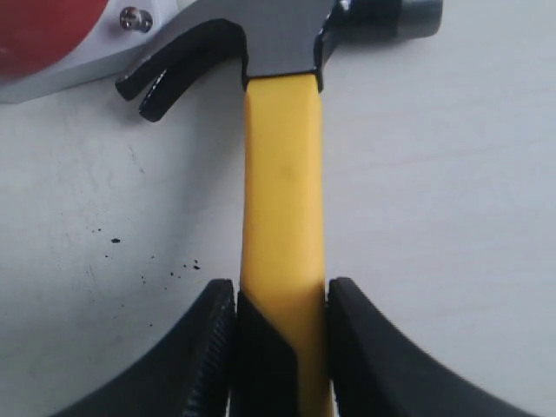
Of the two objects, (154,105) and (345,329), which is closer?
(345,329)

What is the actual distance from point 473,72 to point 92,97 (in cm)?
14.8

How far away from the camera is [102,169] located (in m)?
0.178

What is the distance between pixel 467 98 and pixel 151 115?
0.383ft

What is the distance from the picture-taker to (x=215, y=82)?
16.9 centimetres

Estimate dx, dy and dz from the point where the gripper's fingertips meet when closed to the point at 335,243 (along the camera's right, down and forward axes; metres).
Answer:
(0.021, -0.014, 0.044)

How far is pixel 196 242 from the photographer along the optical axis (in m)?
0.173

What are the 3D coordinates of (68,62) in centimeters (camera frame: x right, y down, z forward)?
(-7.6, -4.7, 15.7)

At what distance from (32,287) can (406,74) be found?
17.5cm

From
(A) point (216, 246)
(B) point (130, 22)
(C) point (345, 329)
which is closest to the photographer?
(C) point (345, 329)

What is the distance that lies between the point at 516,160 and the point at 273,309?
109mm

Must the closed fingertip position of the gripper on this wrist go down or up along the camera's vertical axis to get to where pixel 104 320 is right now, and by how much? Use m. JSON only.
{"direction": "down", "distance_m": 0.020}

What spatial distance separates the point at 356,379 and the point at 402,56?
0.389 ft

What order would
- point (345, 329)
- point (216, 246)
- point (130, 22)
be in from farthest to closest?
1. point (216, 246)
2. point (130, 22)
3. point (345, 329)

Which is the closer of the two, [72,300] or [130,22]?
[130,22]

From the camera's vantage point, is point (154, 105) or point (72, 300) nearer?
point (154, 105)

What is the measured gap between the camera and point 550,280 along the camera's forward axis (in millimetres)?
153

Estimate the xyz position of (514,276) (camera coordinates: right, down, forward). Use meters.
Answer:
(0.085, 0.030, 0.155)

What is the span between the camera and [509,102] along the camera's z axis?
0.153 metres

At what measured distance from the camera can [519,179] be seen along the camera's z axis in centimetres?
15.4

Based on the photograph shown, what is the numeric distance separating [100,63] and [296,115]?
0.092 metres

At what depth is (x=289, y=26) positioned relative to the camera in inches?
4.66

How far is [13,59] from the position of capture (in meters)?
0.136

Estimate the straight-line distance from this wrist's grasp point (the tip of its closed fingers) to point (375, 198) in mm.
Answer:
63

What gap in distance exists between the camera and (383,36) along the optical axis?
15.5cm

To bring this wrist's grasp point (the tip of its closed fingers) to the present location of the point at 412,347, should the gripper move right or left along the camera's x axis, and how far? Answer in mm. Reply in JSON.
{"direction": "right", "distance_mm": 24}

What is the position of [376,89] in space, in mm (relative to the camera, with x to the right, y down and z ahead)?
(37, -38, 160)
